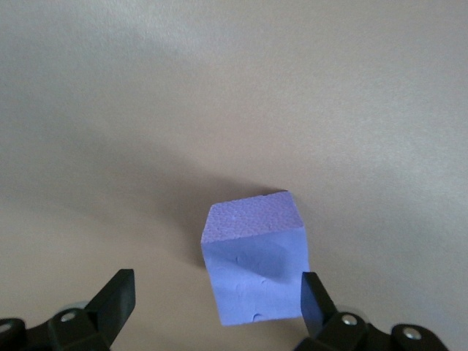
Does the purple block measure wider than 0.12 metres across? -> no
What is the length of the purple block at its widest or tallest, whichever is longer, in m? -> 0.08 metres
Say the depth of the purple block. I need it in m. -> 0.16 metres
